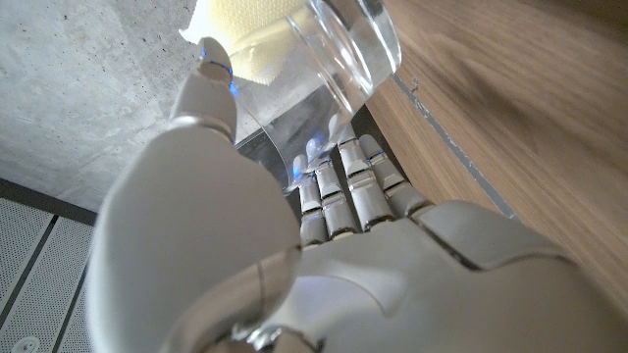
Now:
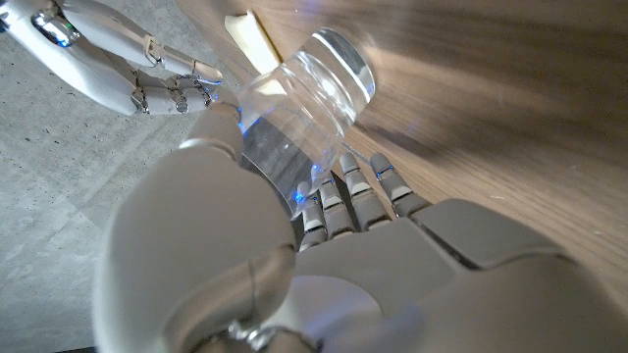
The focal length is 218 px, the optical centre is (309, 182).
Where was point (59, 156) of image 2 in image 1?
[162, 63]
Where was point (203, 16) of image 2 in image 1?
out of view
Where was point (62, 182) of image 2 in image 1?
[159, 88]
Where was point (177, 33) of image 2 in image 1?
out of view
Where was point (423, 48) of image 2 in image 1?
out of view
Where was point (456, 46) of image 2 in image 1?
out of view
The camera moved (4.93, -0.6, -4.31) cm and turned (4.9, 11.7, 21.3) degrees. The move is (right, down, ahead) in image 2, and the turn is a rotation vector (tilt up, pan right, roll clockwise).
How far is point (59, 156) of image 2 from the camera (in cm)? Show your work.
Match in image 1: (162, 63)
Lens distortion: small, but non-square pixels can throw off triangulation
Depth by eye ≈ 70.2 cm
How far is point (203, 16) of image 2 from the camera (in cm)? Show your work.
Match in image 1: out of view, so can't triangulate
Depth by eye ≈ 48.3 cm
